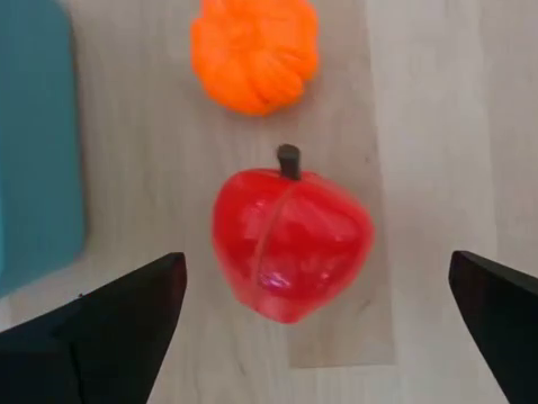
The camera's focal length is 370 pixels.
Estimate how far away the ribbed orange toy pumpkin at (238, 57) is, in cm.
13.7
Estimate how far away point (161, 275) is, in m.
0.087
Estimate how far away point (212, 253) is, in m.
0.169
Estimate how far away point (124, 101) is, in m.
0.173
